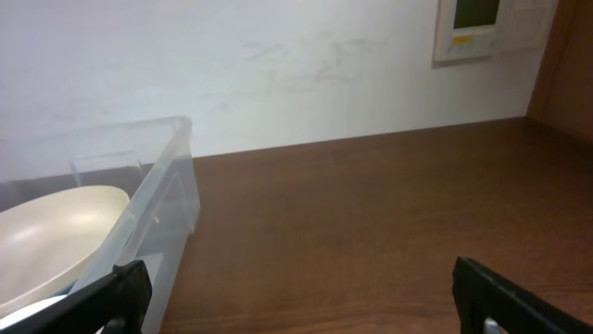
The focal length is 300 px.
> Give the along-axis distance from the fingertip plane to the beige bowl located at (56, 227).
Roughly 0.238 metres.
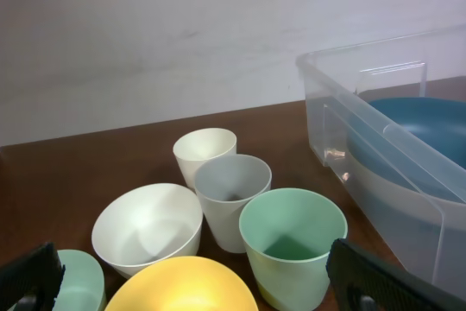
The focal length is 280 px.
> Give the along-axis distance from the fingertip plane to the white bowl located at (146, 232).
Roughly 0.198 metres.
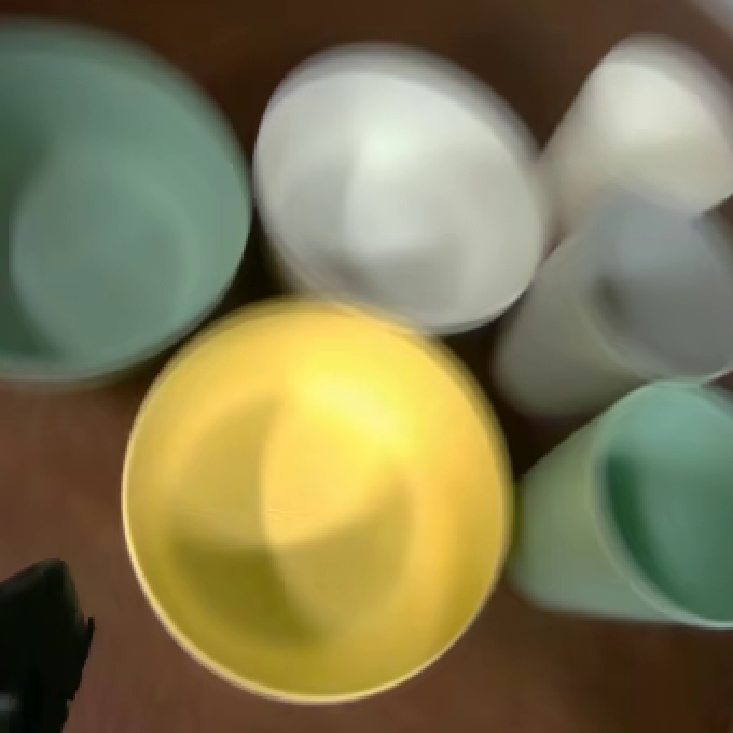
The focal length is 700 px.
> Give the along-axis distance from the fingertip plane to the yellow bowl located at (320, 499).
Roughly 0.133 metres.
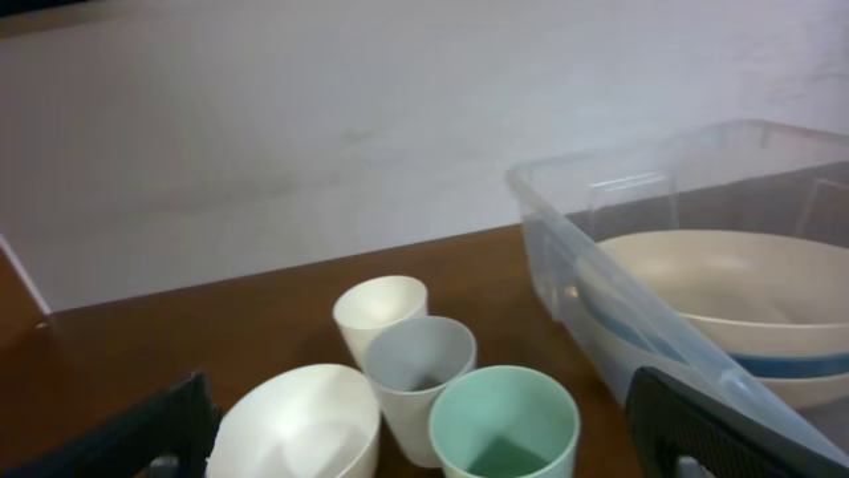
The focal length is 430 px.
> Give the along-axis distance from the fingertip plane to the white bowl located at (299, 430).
Roughly 0.174 metres.
